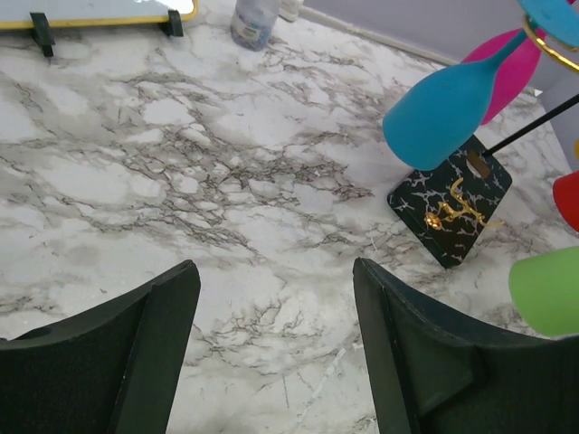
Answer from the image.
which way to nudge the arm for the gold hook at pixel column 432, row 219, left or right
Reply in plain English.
The side of the gripper that the gold hook at pixel column 432, row 219 is on is the right.
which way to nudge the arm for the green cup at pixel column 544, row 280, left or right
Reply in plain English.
The side of the gripper that the green cup at pixel column 544, row 280 is on is the right.
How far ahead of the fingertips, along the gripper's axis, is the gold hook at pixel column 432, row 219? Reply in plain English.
Along the tool axis, the gold hook at pixel column 432, row 219 sits beyond the tool tip by 24.1 centimeters.
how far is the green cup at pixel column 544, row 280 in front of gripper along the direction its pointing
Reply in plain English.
The forward offset of the green cup at pixel column 544, row 280 from the gripper's fingertips along the gripper's pointing direction is 8.7 centimeters.
